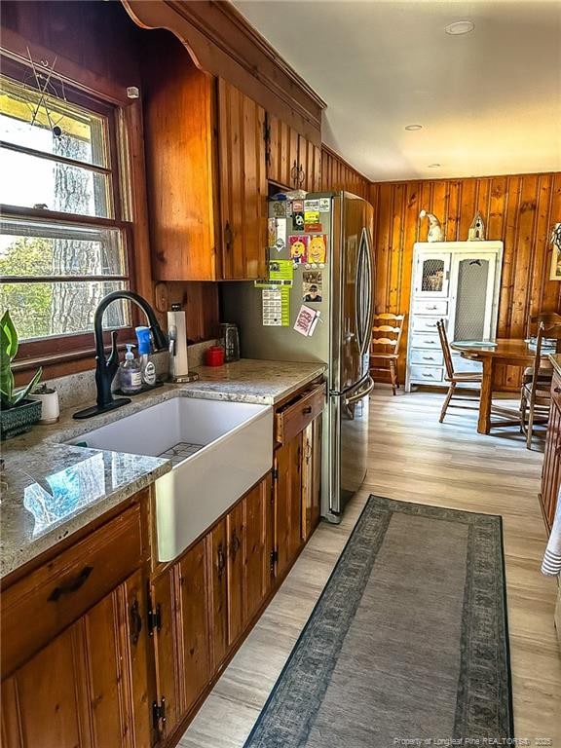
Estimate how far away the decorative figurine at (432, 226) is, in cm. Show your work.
Endpoints: (424, 209), (435, 242)
Physical size ~ 40.0 cm
Size in pixels = sqrt((435 - 424)**2 + (242 - 209)**2) = 35 px
Focal length ~ 500 px
Depth = focal length * physical size / size in pixels = 500 * 40.0 / 35 = 571.4 cm
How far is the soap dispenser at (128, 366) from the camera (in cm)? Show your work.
Endpoints: (130, 344), (130, 394)
Physical size ~ 20.2 cm
Size in pixels = 394 - 344 = 50 px
Depth = focal length * physical size / size in pixels = 500 * 20.2 / 50 = 202.0 cm
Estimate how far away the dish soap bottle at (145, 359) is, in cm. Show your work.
Endpoints: (142, 326), (151, 386)
Physical size ~ 25.2 cm
Size in pixels = sqrt((151 - 142)**2 + (386 - 326)**2) = 61 px
Depth = focal length * physical size / size in pixels = 500 * 25.2 / 61 = 206.6 cm
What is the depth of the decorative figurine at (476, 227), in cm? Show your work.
Endpoints: (476, 213), (476, 241)
Physical size ~ 31.0 cm
Size in pixels = 241 - 213 = 28 px
Depth = focal length * physical size / size in pixels = 500 * 31.0 / 28 = 553.6 cm
